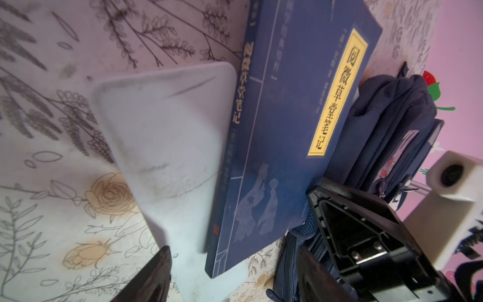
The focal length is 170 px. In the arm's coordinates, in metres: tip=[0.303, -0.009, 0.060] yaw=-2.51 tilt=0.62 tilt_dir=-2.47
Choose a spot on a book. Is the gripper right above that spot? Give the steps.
Book: pixel (311, 41)
Going straight down, the gripper lands at: (220, 237)
Error right in the image ≈ 0.067 m
Error up in the image ≈ 0.102 m
Image right, in the arm's axes = (cos(yaw), sin(yaw)) = (cos(-2.51), sin(-2.51)) = (-0.807, -0.590)
Image up, in the arm's axes = (-sin(yaw), cos(yaw)) = (0.590, -0.807)
Move = error right × image right + error up × image up = 0.067 × (-0.807, -0.590) + 0.102 × (0.590, -0.807) = (0.006, -0.122) m
Target = tip + move = (0.303, -0.009) + (0.006, -0.122) = (0.309, -0.131) m
Length of the move = √(0.006² + (-0.122)²) = 0.122 m
Lined up (within 0.02 m)? 0.122 ≥ 0.02, so no
